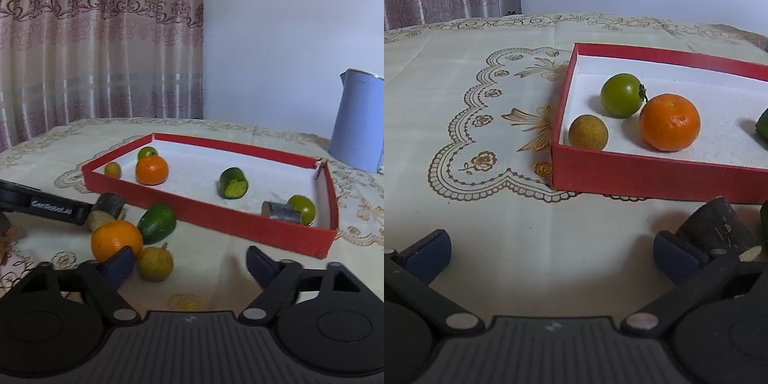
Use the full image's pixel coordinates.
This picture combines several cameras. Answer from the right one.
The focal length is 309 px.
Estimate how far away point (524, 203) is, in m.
0.180
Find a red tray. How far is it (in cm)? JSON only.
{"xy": [718, 182], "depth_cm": 16.1}
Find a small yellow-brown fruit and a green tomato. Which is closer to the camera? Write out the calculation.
Small yellow-brown fruit: pixel (588, 132), depth ≈ 19.8 cm
Green tomato: pixel (620, 95), depth ≈ 23.3 cm
Depths: 19.8 < 23.3
Closer: small yellow-brown fruit
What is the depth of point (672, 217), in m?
0.168
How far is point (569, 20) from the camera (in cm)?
52.6
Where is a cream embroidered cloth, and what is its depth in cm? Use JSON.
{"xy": [396, 144], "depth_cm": 22.8}
